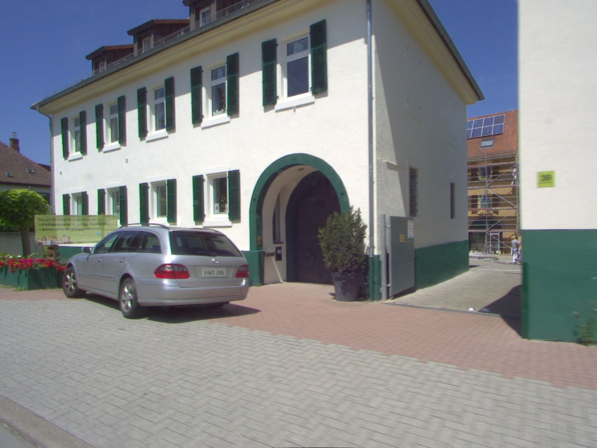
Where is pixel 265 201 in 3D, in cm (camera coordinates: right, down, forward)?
(-105, -68, 1181)

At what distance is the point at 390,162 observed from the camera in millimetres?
9829

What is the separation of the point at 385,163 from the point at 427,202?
3738 mm

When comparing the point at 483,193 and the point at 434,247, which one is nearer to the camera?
the point at 434,247

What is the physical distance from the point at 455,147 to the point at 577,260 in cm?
1240

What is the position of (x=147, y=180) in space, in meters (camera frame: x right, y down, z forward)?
(-5.98, -1.65, 14.92)

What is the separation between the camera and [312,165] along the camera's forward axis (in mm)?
10218

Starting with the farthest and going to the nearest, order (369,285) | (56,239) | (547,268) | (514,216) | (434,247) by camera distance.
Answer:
(514,216)
(434,247)
(56,239)
(369,285)
(547,268)

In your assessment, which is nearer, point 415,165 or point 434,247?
point 415,165

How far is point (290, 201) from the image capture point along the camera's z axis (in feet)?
41.4

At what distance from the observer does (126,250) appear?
6.39m

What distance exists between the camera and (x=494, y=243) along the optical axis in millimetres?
34501

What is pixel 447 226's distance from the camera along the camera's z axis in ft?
48.3

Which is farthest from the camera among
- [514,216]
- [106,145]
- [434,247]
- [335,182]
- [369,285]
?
[514,216]

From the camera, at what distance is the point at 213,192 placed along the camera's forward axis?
1298 centimetres

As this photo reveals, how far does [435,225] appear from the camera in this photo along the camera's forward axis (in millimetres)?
13254

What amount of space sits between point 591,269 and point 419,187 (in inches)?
301

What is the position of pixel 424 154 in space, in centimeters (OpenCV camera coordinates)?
(431, -230, 1234)

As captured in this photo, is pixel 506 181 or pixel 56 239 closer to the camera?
pixel 56 239

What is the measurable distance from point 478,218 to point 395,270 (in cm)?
2996

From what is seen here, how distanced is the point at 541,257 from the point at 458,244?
11928 millimetres

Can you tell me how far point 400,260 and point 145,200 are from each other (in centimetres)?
1035

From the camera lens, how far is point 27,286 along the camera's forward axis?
896cm
